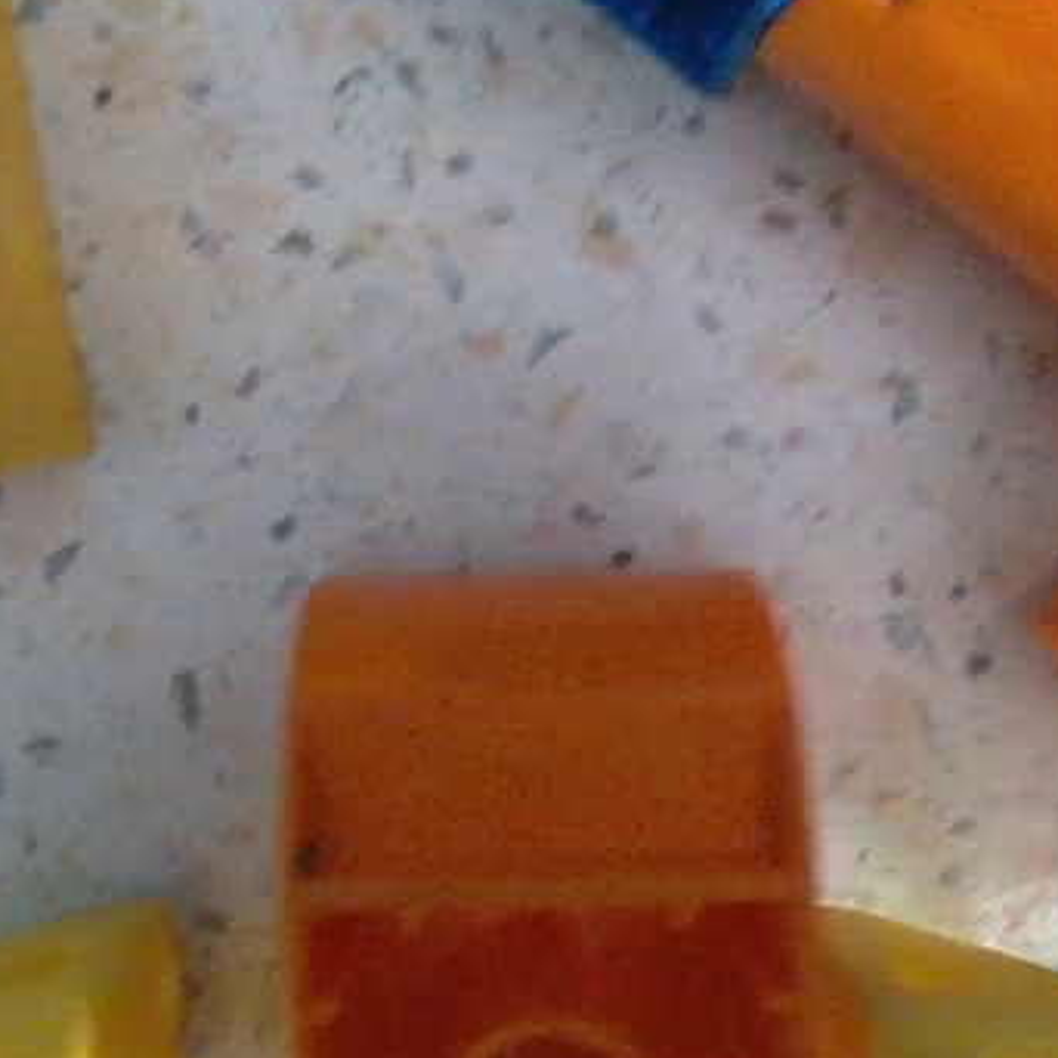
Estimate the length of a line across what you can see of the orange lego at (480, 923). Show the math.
Real size ≈ 3.2 cm
Edge pixels: (289, 925), (808, 921)
Size in pixels = √((808 - 289)² + (925 - 921)²) = 519 px
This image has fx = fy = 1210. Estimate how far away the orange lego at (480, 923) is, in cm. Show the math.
Depth = focal length · real size / size in pixels = 1210 · 3.2 / 519 = 7.5 cm
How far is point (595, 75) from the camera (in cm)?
8.9
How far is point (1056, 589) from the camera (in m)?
0.091
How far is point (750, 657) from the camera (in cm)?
7.6
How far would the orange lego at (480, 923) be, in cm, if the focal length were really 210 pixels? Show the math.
Depth = focal length · real size / size in pixels = 210 · 3.2 / 519 = 1.3 cm
